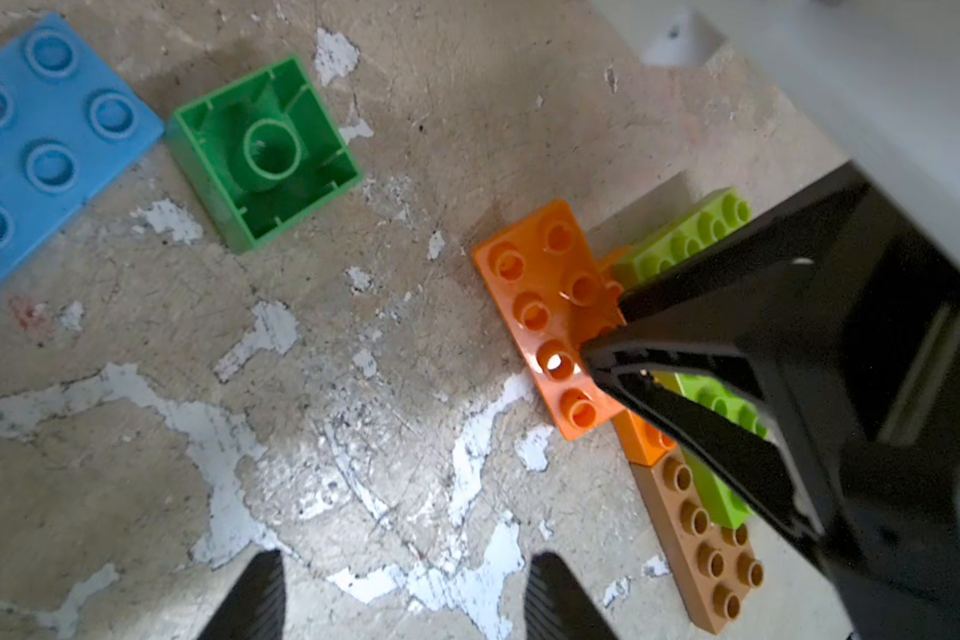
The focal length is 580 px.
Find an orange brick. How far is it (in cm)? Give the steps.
Location: (713, 561)
Opposite edges: (671, 452), (736, 618)
Size in pixels = sqrt((736 - 671)^2 + (618 - 452)^2) = 178 px
Physical size: about 6.6 cm
Depth = focal length * physical size / size in pixels = 580 * 6.6 / 178 = 21.5 cm
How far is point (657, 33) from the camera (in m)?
0.091
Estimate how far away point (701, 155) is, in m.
0.239
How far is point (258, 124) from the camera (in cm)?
13.0
